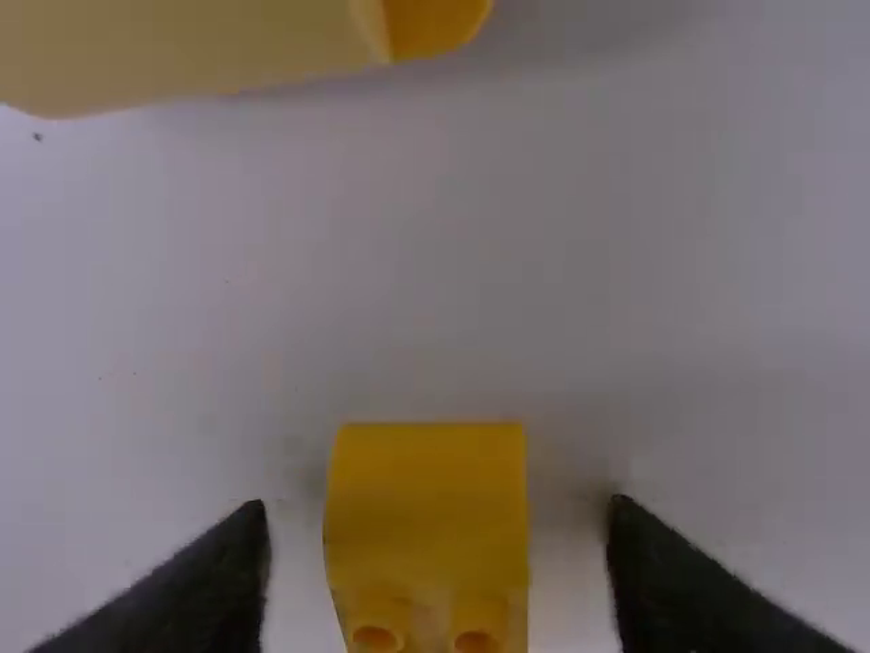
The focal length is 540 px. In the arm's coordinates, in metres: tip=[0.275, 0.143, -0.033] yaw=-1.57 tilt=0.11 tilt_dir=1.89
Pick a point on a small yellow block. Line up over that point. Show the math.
Small yellow block: at (424, 505)
Where the gripper would land: (440, 528)
Offset right in the picture: about -0.001 m
Offset up in the picture: about 0.016 m
Picture right, in the arm's axes = (cos(yaw), sin(yaw)) = (cos(-1.57), sin(-1.57)) = (0.001, -1.000)
Picture up, in the arm's axes = (-sin(yaw), cos(yaw)) = (1.000, 0.001)
Move = offset right * picture right + offset up * picture up = -0.001 * (0.001, -1.000) + 0.016 * (1.000, 0.001) = (0.016, 0.001) m
New position = tip + move = (0.275, 0.143) + (0.016, 0.001) = (0.291, 0.144) m
Length of the move = sqrt(0.016^2 + 0.001^2) = 0.016 m
Already lined up (within 0.02 m)? 0.016 < 0.02, so yes
